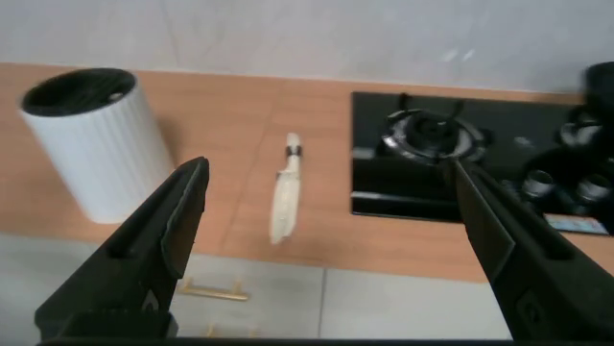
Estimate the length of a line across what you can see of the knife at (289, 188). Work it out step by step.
True span ≈ 4.2 cm
Endpoints: (275, 187), (298, 190)
Apparent span = √((298 − 275)² + (190 − 187)²) = 23 px
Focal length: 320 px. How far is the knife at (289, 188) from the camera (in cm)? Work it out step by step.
Depth = focal length × true span / apparent span = 320 × 4.2 / 23 = 58.4 cm
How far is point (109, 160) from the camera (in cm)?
43.7
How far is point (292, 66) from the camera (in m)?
0.924
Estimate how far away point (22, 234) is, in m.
0.502
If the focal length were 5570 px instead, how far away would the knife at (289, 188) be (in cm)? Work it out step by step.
Depth = focal length × true span / apparent span = 5570 × 4.2 / 23 = 1017.1 cm
